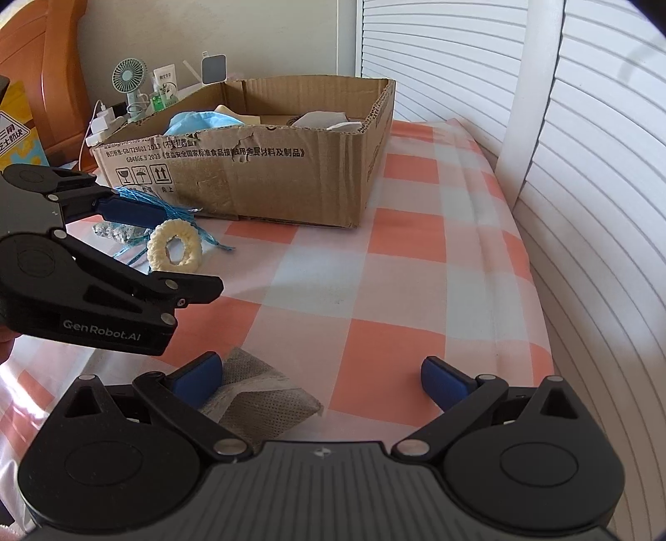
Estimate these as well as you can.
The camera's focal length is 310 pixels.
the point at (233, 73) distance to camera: 70.9 cm
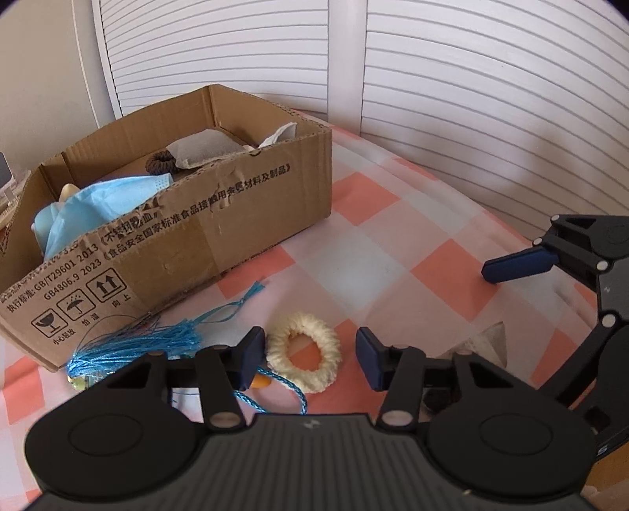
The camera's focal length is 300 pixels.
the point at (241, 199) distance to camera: 16.2 cm
